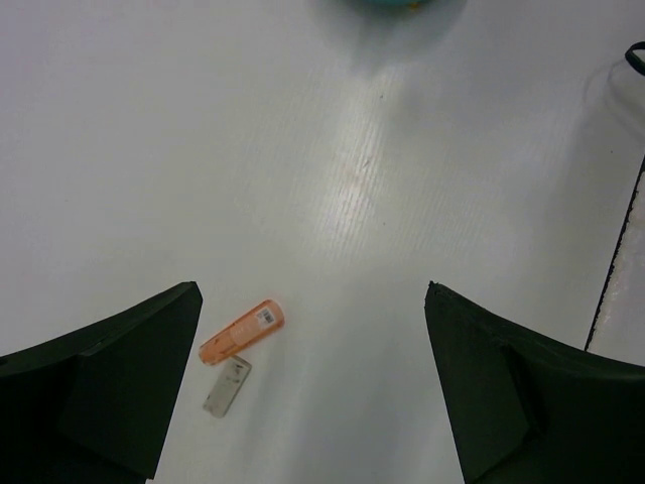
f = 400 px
How far into the scene is point 298,75, counting from the camera? Round it. 37 centimetres.
Judging from the image, how far is the orange stick located at 242,333 from point 44,16? Round it. 38 centimetres.
Report the depth value at the orange stick located at 242,333. Round it. 35 centimetres.
